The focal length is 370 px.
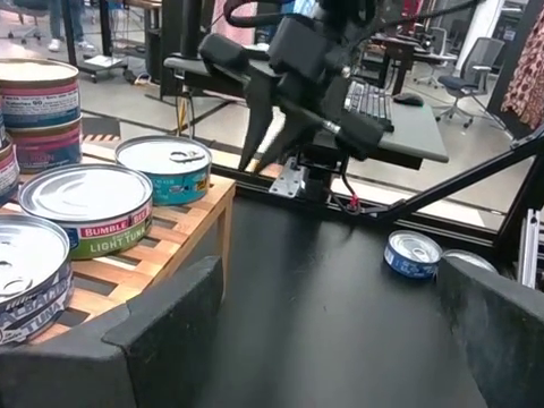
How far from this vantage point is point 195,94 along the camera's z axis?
106.2cm

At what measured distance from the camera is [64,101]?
343mm

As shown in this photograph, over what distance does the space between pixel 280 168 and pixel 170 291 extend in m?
0.740

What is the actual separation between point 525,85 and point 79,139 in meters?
4.559

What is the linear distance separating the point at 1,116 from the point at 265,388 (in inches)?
13.25

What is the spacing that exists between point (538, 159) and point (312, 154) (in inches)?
14.58

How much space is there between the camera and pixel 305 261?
565 mm

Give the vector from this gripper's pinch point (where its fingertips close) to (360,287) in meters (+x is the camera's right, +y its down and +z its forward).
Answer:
(0.112, 0.102, 0.419)

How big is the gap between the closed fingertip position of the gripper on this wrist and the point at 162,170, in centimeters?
25.0

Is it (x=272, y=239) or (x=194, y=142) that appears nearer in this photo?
(x=194, y=142)

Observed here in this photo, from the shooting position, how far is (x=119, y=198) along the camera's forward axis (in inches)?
10.93

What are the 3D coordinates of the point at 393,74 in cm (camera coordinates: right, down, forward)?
(127.0, -135.1, 373.8)

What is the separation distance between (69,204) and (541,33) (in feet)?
15.517

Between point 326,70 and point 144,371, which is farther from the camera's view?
point 326,70

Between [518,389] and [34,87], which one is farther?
[34,87]

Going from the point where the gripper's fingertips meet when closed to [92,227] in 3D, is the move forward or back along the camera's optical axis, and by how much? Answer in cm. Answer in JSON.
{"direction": "forward", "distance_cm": 14.6}

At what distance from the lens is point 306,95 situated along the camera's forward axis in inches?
12.92

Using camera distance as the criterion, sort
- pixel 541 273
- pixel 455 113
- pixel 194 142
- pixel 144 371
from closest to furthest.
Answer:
pixel 144 371, pixel 194 142, pixel 541 273, pixel 455 113

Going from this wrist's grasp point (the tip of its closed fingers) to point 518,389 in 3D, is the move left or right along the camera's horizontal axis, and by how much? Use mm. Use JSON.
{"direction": "right", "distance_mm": 32}

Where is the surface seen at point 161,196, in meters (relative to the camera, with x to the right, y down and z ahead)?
(-0.097, -0.006, 0.331)

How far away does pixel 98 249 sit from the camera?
0.864ft

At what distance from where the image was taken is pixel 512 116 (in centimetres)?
385.8

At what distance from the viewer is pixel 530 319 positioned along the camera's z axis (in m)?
0.066

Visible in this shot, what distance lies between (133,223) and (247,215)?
0.386m

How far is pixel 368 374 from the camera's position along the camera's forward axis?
0.402m

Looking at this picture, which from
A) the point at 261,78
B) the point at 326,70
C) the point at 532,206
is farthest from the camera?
the point at 532,206

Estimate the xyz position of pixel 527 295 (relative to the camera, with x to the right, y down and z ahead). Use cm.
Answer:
(5.5, 2.0, 7.4)
